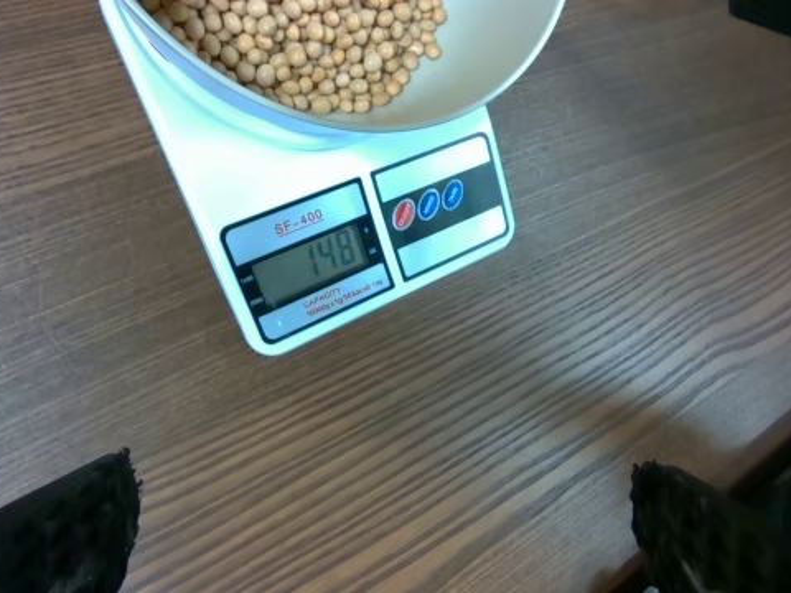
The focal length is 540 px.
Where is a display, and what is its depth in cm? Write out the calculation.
Location: (300, 270)
Edges: (261, 287), (361, 245)
Apparent size = sqrt((361 - 261)^2 + (287 - 245)^2) = 108 px
Physical size ≈ 5.0 cm
Depth = focal length * physical size / apparent size = 540 * 5.0 / 108 = 25.0 cm
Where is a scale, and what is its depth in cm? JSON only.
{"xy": [343, 216], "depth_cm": 24.4}
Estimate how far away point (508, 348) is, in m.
0.311
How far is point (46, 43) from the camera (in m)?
0.210
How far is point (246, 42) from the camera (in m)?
0.188
